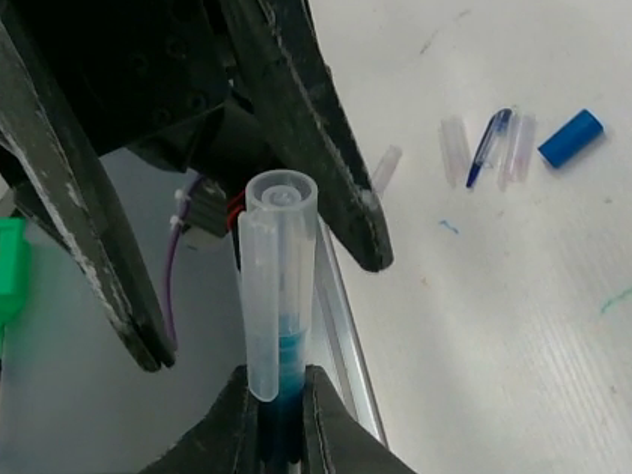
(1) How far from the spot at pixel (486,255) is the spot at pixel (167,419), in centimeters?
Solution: 29.2
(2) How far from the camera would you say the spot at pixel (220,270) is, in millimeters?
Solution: 495
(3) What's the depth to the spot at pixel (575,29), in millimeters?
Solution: 354
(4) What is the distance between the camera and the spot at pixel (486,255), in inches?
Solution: 13.4
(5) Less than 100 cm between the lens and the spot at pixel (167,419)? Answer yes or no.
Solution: yes
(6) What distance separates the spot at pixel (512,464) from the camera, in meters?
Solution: 0.289
